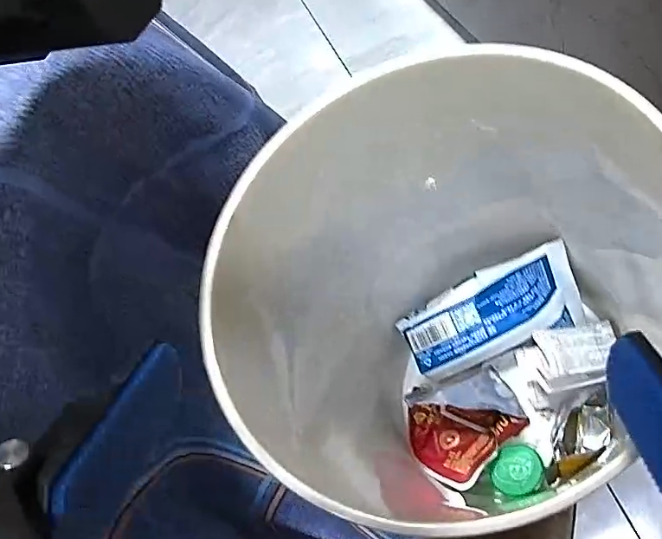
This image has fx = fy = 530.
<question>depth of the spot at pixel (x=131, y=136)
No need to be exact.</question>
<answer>about 211 mm</answer>
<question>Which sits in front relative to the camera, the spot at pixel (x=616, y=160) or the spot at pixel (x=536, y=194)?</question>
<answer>the spot at pixel (x=616, y=160)</answer>
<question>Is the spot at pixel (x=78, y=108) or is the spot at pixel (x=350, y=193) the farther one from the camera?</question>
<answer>the spot at pixel (x=350, y=193)</answer>
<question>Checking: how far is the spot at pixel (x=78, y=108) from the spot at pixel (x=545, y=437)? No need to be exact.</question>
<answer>about 311 mm</answer>
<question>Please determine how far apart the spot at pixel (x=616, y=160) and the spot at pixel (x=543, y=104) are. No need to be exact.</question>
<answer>about 42 mm</answer>
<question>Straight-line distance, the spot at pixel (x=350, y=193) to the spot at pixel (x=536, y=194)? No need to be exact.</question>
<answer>about 108 mm</answer>
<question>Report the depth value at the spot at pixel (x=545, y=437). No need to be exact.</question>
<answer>about 309 mm</answer>
